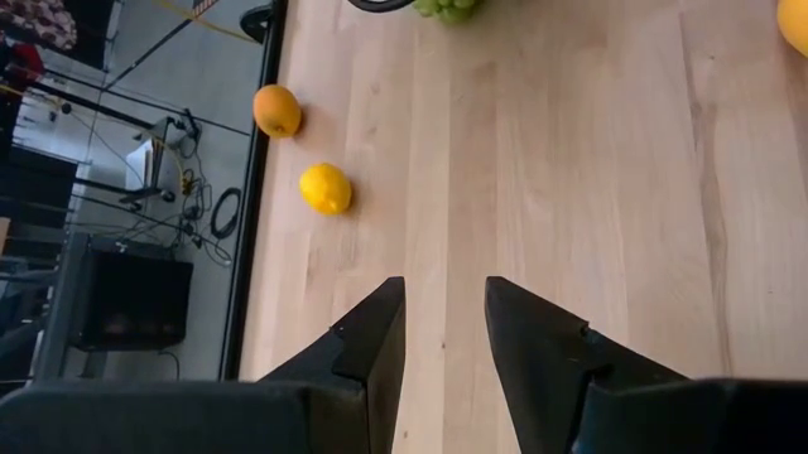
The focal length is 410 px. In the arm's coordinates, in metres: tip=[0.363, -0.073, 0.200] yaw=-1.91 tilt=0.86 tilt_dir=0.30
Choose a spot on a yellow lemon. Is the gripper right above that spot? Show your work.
Yellow lemon: pixel (323, 182)
Going straight down, the gripper lands at: (600, 337)
Offset right in the image: about -0.236 m
Offset up in the image: about 0.161 m
Image right, in the arm's axes = (cos(yaw), sin(yaw)) = (cos(-1.91), sin(-1.91)) = (-0.333, -0.943)
Image up, in the arm's axes = (-sin(yaw), cos(yaw)) = (0.943, -0.333)
Move = offset right * image right + offset up * image up = -0.236 * (-0.333, -0.943) + 0.161 * (0.943, -0.333) = (0.230, 0.169) m
New position = tip + move = (0.363, -0.073) + (0.230, 0.169) = (0.593, 0.096) m
Length of the move = sqrt(0.230^2 + 0.169^2) = 0.285 m
Lined up (within 0.02 m)? 0.285 >= 0.02, so no
